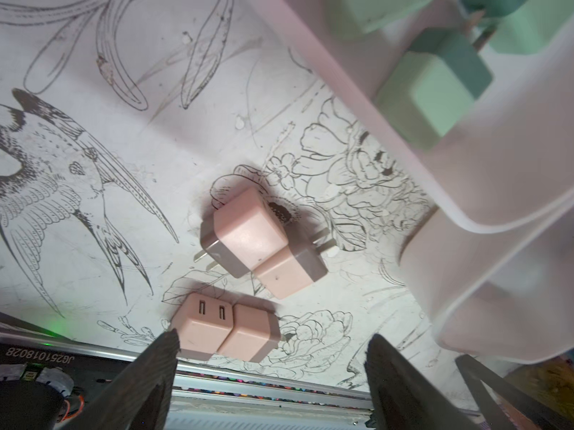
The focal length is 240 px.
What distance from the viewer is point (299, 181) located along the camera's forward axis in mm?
169

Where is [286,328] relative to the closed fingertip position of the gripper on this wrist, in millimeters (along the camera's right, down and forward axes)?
(4, 64, 162)

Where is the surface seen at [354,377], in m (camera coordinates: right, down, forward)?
(0.097, 0.222, 0.363)

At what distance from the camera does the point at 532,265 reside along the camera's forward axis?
0.303 m

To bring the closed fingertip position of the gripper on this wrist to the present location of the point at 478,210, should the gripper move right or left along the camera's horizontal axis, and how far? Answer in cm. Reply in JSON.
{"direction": "right", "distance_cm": 11.5}

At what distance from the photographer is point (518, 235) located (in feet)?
0.546

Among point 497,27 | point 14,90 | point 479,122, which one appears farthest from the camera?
point 479,122

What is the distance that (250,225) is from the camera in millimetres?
146

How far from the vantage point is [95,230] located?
149 mm

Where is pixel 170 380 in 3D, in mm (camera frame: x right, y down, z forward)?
(-44, 58, 89)

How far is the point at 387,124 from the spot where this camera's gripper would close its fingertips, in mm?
89

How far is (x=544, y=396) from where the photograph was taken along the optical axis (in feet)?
1.612

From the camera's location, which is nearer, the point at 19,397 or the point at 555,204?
the point at 555,204

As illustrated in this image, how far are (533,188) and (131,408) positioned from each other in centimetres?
21.2

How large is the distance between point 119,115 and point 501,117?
0.784 feet

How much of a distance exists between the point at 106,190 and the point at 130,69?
2.65 inches

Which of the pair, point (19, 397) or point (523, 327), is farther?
point (523, 327)

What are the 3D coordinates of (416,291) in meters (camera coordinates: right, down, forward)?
(0.108, 0.060, 0.210)

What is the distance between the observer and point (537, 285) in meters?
0.317

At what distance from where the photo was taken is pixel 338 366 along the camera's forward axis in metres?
0.332

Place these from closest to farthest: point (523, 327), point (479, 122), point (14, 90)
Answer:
point (14, 90) < point (479, 122) < point (523, 327)

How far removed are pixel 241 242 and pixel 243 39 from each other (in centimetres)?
10.3

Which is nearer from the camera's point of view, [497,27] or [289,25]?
[289,25]

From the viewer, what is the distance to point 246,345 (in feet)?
0.688

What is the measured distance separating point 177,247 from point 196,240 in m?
0.014

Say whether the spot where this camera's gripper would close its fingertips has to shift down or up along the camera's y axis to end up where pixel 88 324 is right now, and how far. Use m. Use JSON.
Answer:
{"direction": "down", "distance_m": 0.035}

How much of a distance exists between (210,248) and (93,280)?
100 millimetres
